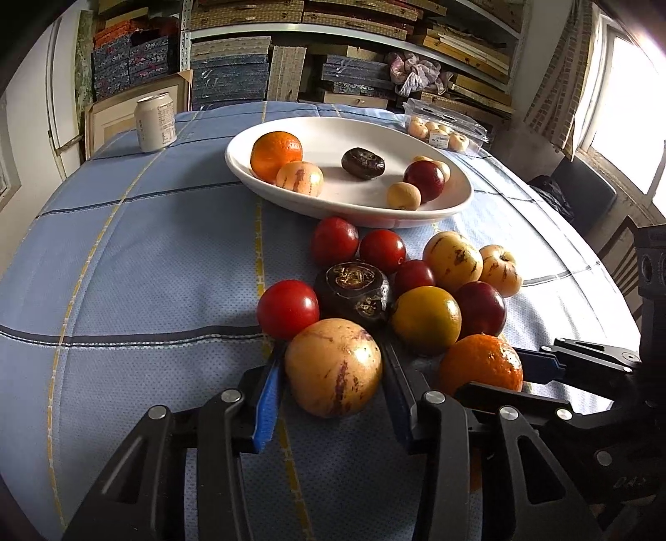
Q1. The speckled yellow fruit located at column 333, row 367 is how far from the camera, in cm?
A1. Around 9.3 cm

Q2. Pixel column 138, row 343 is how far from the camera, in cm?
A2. Around 11.4 cm

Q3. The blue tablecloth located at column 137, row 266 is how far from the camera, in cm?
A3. Around 14.7 cm

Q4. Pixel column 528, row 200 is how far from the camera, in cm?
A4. Around 34.7 cm

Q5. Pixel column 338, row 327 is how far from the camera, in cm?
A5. Around 10.6 cm

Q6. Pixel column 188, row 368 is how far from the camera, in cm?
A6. Around 11.3 cm

